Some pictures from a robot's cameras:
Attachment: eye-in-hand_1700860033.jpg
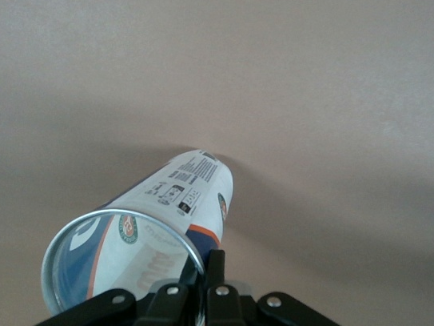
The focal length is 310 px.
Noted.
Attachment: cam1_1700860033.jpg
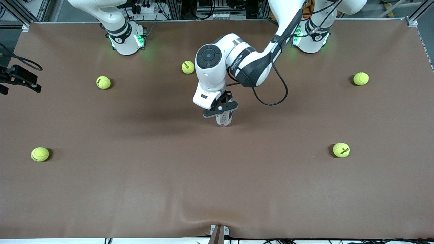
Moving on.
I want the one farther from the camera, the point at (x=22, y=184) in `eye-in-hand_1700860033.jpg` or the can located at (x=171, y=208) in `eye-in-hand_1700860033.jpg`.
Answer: point at (x=22, y=184) in `eye-in-hand_1700860033.jpg`
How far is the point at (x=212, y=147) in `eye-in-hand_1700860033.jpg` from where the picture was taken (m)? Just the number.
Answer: 0.34
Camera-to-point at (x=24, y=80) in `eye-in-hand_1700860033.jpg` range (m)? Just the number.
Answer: 0.35
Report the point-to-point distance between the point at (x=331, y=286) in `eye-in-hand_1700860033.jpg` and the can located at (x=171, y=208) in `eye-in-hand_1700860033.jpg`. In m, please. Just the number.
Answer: 0.29
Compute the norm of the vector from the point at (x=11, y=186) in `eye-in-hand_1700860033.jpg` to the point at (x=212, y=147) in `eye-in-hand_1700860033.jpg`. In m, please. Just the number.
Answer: 0.24
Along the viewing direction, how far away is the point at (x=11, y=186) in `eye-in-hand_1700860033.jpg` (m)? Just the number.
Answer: 0.37
